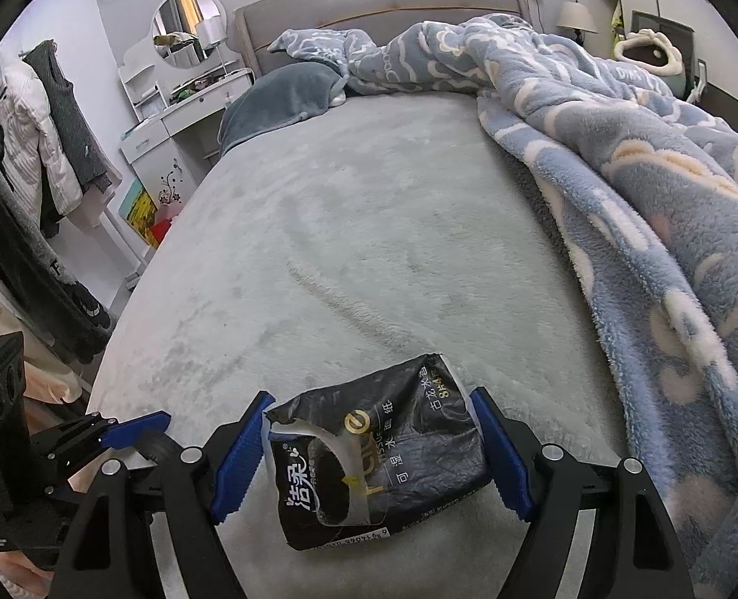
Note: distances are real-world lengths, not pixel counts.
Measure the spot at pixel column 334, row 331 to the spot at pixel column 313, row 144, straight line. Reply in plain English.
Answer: roughly 42.3 centimetres
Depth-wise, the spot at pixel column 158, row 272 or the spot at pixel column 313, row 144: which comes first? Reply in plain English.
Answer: The spot at pixel column 158, row 272 is nearer.
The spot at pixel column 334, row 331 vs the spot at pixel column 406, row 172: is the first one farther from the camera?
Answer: No.
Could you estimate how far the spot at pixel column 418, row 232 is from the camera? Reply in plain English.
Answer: 23.9 centimetres, roughly.
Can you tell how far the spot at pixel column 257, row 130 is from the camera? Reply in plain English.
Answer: I'd estimate 72.0 centimetres.
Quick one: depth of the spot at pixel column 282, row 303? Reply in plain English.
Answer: 21.8 centimetres from the camera.
